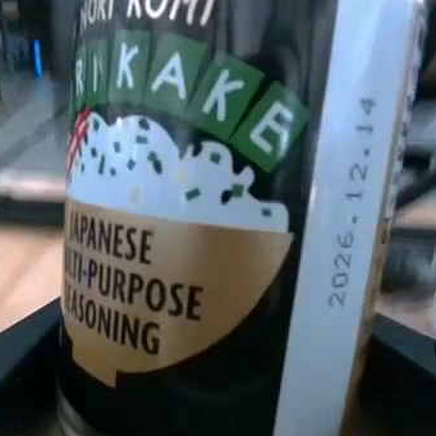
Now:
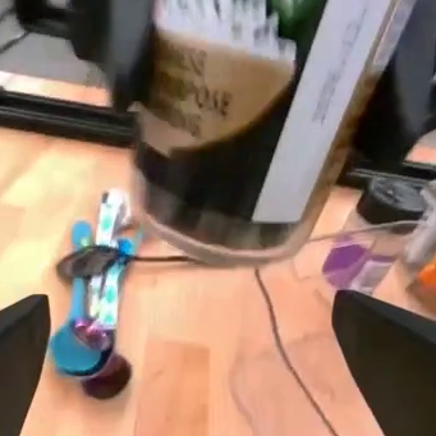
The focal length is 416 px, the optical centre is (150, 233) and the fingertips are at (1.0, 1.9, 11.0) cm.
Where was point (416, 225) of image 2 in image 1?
[433, 297]
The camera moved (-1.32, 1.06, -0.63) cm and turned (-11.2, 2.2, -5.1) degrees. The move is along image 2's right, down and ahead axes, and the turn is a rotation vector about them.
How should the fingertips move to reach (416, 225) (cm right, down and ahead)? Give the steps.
Match in image 1: (433, 297)
Lens distortion: small
Without the rotation = (433, 297) rotated by (11.2, -2.2, 5.1) degrees = (403, 238)
Parallax in x = 403 - 416 = -13 px
Pixels from centre = 403 - 150 = 253 px
Depth = (focal length × move right - pixels from centre × move ahead) / parallax = (416 × (-1.32) - 253 × (-0.63)) / (-13) = (-549.12 - (-159.39)) / (-13) = -389.73 / (-13) = 30.0 cm
Right of the camera ≈ 19.4 cm
Down from the camera ≈ -0.6 cm
From the fingertips = (right, down, depth) - fingertips = (19.4, -0.6, 30.0) - (1.0, 1.9, 11.0) = (18.4, -2.5, 19.0) cm
If I closed now, would that point be between the fingertips? no
